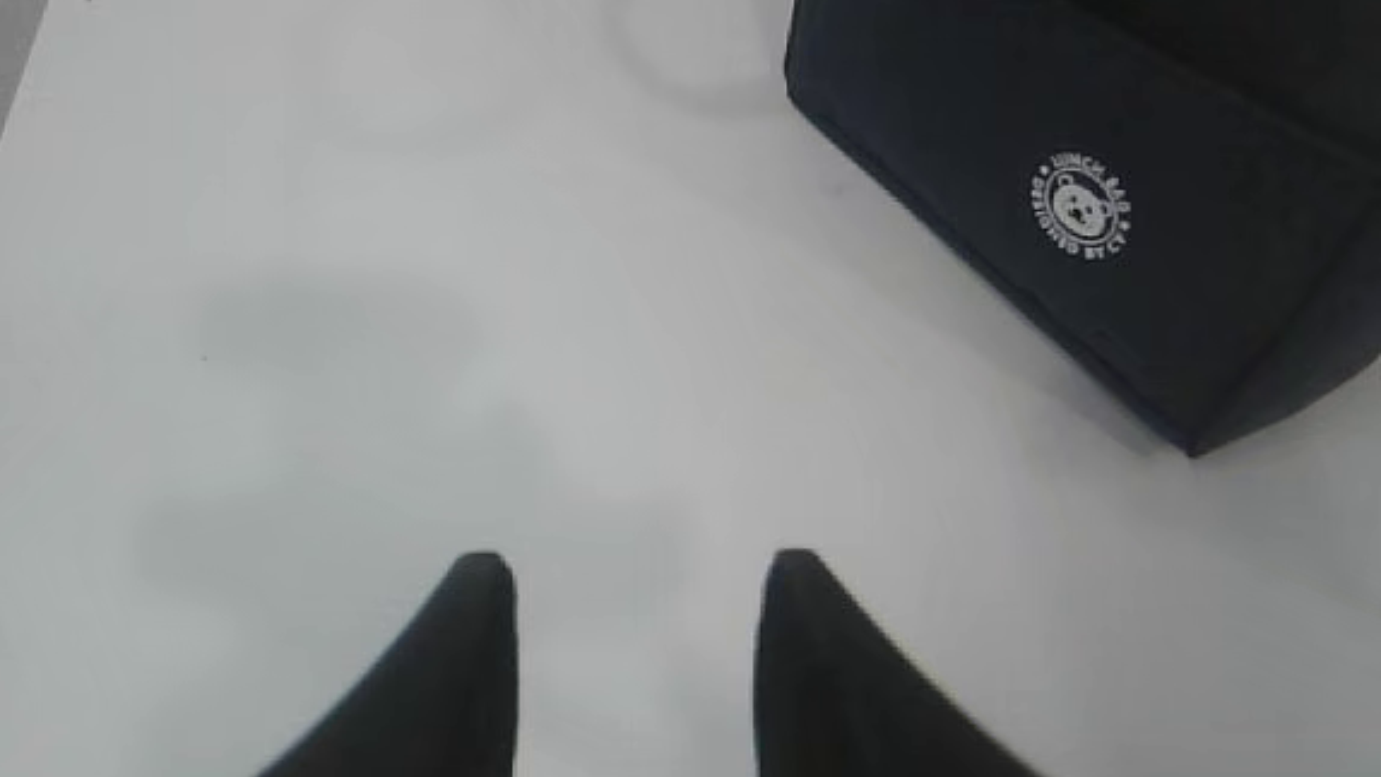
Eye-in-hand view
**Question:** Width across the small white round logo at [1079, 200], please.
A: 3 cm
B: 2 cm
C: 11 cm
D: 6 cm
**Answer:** A: 3 cm

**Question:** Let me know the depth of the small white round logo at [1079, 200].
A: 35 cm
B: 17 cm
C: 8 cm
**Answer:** A: 35 cm

